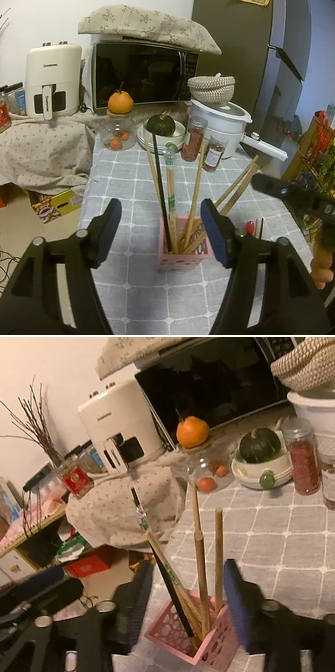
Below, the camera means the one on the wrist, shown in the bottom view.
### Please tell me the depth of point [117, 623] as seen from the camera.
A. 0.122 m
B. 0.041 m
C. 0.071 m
C

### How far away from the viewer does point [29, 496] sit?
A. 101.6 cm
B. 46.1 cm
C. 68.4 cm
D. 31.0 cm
A

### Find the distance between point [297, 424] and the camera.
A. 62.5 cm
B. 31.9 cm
B

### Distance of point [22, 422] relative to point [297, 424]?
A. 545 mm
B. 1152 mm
B

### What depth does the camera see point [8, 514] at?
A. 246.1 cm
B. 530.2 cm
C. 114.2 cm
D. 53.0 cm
C

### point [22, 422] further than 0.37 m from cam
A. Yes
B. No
A

